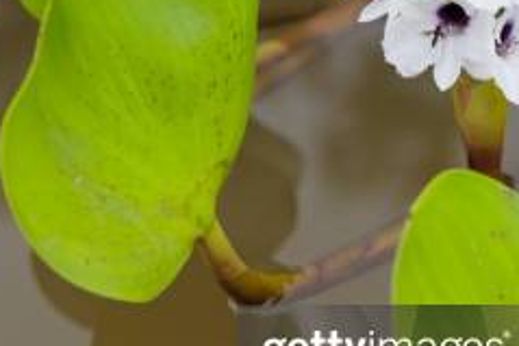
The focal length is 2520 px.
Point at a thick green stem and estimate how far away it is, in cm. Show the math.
Position in the image: (480, 122)
Edge pixels: (467, 75), (494, 177)
Span in the image = √((494 - 467)² + (177 - 75)²) = 106 px
Actual span ≈ 2.4 cm
Distance from the camera = focal length × actual span / span in the image = 2520 × 2.4 / 106 = 57.1 cm
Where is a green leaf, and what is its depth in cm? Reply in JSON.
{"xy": [131, 94], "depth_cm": 54.7}
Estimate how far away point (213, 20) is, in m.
0.549
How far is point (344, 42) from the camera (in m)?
0.701
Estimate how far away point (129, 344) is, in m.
0.624
